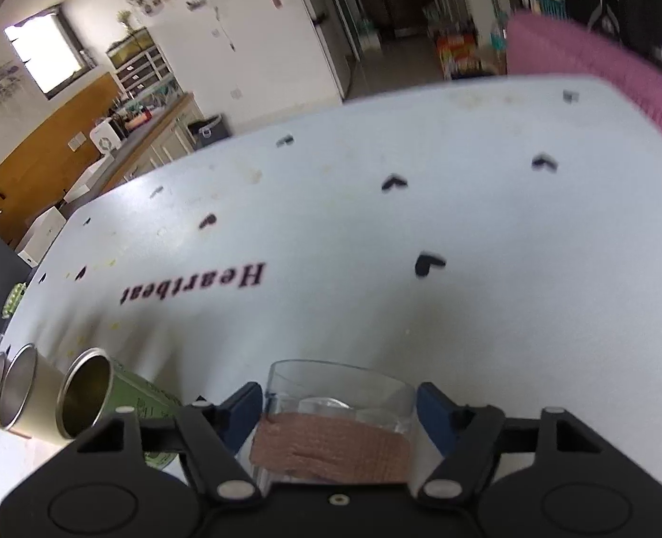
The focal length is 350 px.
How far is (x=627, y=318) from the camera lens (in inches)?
6.66

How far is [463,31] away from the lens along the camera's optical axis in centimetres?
180.1

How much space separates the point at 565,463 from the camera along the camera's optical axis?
51 mm

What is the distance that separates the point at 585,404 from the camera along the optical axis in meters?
0.151

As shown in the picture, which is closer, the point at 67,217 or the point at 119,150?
the point at 67,217

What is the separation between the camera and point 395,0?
297.2cm

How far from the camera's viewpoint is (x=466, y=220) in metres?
0.268

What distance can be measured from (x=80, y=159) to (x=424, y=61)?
2682 mm

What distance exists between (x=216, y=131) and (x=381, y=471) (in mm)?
2594

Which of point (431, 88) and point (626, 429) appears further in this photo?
point (431, 88)

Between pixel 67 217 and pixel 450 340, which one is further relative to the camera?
pixel 67 217

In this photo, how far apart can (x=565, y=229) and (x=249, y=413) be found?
0.254m

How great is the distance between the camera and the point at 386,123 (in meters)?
0.413

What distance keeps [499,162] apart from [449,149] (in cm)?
5.7

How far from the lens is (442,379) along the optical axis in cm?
19.6

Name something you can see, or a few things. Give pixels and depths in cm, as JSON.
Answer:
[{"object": "mug", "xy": [335, 426], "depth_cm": 11.3}]

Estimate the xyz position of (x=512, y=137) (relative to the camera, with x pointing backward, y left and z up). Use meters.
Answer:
(-0.321, -0.189, 0.143)

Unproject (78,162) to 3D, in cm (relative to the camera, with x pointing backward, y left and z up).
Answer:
(-188.6, 171.5, 76.8)
